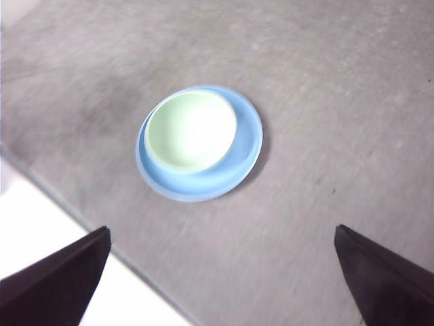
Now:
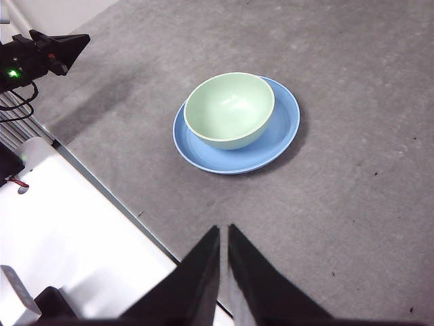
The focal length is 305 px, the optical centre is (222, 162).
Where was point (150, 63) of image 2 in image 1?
[106, 66]
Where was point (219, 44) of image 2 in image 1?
[178, 42]
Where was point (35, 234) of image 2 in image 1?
[11, 267]
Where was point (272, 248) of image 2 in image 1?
[240, 271]
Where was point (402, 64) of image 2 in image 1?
[362, 68]
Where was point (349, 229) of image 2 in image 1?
[309, 248]
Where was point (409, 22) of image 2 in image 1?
[371, 16]
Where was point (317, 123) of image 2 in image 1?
[280, 137]
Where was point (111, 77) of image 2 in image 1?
[65, 83]
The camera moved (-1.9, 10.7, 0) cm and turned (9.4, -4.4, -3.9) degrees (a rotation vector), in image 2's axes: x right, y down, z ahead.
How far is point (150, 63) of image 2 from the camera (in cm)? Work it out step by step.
Same point in image 1: (106, 66)
Lens distortion: small
Without the rotation = (106, 66) rotated by (-9.4, 4.4, 3.9) degrees = (141, 114)
Disparity in y = 114 − 63 = 51 px
Pixels from centre = 114 − 162 = -48 px
Depth = (focal length × move down − pixels from centre × move ahead) / disparity = (305 × 10.7 − (-48) × 0) / 51 = (3263.5 − 0) / 51 = 3263.5 / 51 = 64.0 cm
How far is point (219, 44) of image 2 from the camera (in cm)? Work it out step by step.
Same point in image 1: (178, 42)
Lens distortion: small
Without the rotation = (178, 42) rotated by (-9.4, 4.4, 3.9) degrees = (209, 96)
Disparity in y = 96 − 44 = 52 px
Pixels from centre = 96 − 162 = -66 px
Depth = (focal length × move down − pixels from centre × move ahead) / disparity = (305 × 10.7 − (-66) × 0) / 52 = (3263.5 − 0) / 52 = 3263.5 / 52 = 62.8 cm
